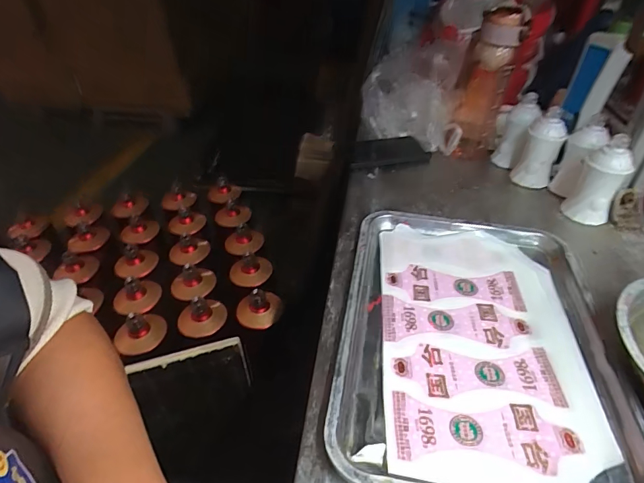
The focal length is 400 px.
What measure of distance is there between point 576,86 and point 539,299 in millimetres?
509

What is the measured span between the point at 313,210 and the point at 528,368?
1.14 m

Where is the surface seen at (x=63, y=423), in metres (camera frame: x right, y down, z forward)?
(-0.162, 0.114, 0.250)

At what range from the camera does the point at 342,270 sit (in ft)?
1.57

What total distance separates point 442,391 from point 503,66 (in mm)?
505

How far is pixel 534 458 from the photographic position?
31.5 cm

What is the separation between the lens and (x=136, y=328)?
2.074 feet

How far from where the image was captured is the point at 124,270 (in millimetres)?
802

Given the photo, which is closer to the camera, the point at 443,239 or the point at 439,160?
the point at 443,239

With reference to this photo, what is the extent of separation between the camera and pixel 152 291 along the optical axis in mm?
733

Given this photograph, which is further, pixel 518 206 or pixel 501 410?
pixel 518 206

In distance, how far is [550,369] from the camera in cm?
37.8

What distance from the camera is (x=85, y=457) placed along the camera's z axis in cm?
23.5

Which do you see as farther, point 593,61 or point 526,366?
point 593,61

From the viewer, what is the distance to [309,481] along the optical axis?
0.30 m

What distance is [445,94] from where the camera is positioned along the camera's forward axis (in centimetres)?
70.5

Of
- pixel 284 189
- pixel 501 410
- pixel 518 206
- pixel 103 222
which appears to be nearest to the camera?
pixel 501 410

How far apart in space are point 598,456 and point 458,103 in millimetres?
558

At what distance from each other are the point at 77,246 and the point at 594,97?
1055 mm

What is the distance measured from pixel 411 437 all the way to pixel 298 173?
81.3 centimetres

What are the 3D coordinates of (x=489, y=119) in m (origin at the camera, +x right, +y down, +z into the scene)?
(0.277, -0.203, 0.662)

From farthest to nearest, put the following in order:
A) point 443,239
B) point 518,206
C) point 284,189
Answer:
point 284,189
point 518,206
point 443,239

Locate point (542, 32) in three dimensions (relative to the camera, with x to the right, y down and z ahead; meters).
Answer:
(0.432, -0.412, 0.785)
